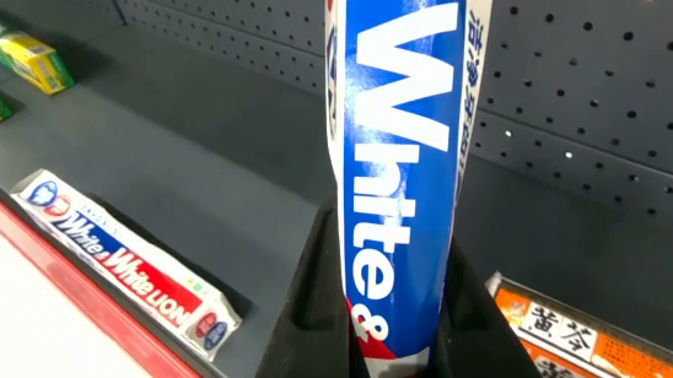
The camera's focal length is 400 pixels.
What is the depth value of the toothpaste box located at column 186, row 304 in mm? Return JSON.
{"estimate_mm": 243}
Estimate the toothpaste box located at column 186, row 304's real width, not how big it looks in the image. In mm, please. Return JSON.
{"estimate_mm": 34}
